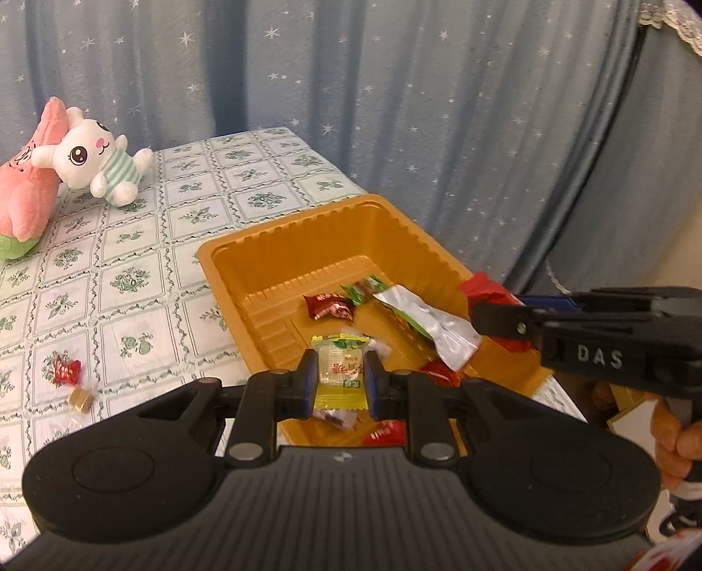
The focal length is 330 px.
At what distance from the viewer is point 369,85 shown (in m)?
0.685

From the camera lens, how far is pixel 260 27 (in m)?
0.524

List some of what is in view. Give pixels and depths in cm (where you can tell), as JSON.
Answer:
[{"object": "orange tray", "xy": [306, 245], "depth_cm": 34.5}, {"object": "gold cube", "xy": [81, 399], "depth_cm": 21.4}, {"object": "red candy", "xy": [66, 370]}, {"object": "yellow candy", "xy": [340, 374], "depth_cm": 14.2}]

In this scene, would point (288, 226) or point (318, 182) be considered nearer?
point (288, 226)

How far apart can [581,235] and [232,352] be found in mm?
1116

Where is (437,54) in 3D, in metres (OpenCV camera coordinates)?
(0.224, -0.522, 0.613)

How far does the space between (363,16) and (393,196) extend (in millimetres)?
512

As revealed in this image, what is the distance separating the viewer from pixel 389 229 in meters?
0.359

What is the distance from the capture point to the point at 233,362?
0.278m

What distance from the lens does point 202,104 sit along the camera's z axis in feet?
1.786

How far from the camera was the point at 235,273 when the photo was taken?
12.20 inches

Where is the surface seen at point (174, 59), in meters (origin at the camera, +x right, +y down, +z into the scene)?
(-0.322, -0.419, 0.463)

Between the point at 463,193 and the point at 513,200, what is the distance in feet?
0.632

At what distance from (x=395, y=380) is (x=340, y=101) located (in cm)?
78.3

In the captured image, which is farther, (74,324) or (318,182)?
(318,182)

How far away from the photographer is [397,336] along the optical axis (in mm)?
316

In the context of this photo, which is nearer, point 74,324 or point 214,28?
point 74,324

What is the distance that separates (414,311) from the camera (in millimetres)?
305
